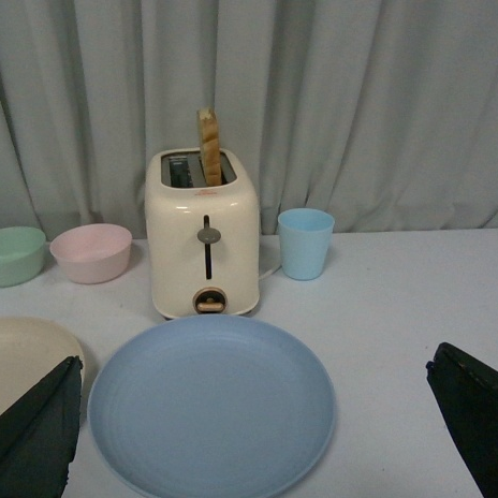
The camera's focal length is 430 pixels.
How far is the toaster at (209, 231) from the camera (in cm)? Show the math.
Actual size ~ 12.3 cm
Edge pixels: (147, 235), (259, 228)
Apparent size = sqrt((259 - 147)**2 + (235 - 228)**2) = 112 px
Depth = focal length * actual size / apparent size = 430 * 12.3 / 112 = 47.2 cm
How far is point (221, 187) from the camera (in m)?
0.467
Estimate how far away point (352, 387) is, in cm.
42.4
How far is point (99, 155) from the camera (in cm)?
61.7
